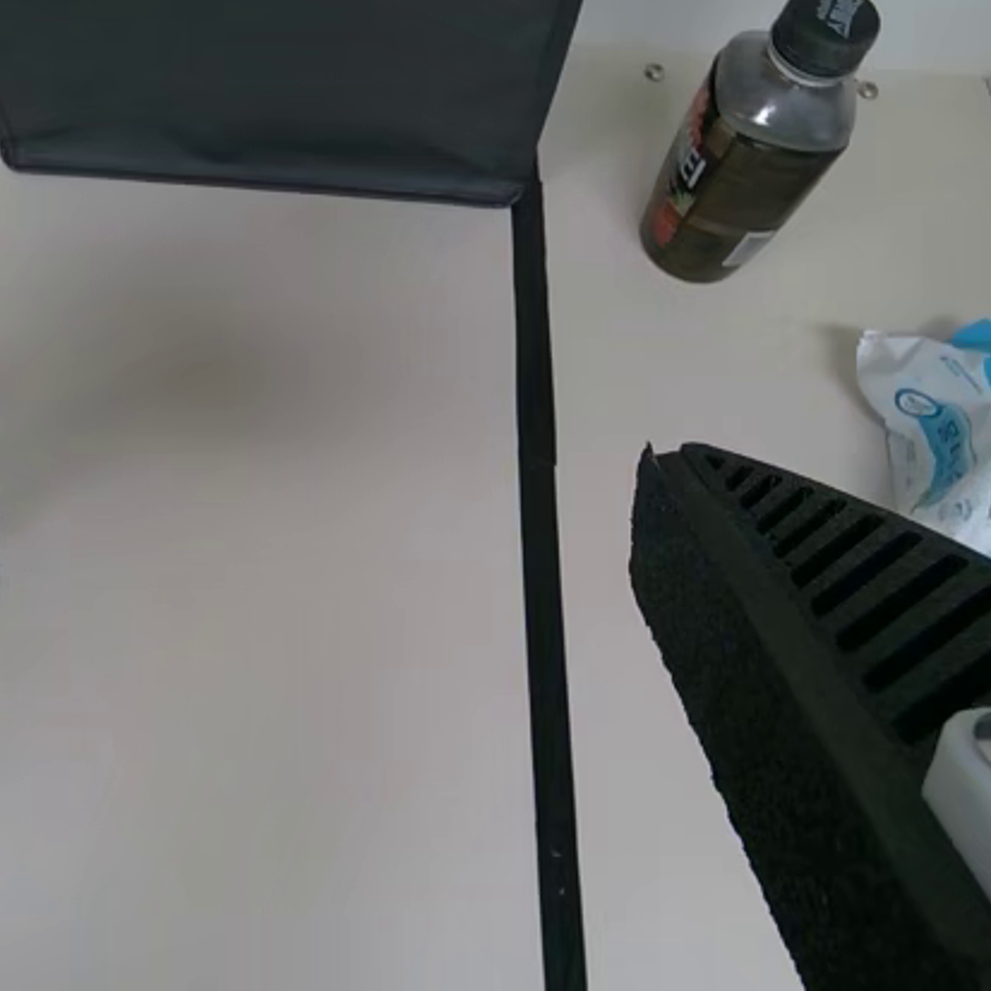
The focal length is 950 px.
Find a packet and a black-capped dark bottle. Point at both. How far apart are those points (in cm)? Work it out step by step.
Packet: pixel (987, 461), depth ≈ 42.3 cm
Black-capped dark bottle: pixel (769, 125), depth ≈ 41.8 cm
Gap in the image plane ≈ 18.2 cm
Depth gap = 42.3 − 41.8 = 0.5 cm
Distance = √(gap in the image plane² + depth gap²) = √(18.2² + 0.5²) = 18.2 cm
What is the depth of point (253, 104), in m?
0.48
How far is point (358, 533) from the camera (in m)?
0.45
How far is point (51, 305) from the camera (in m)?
0.49
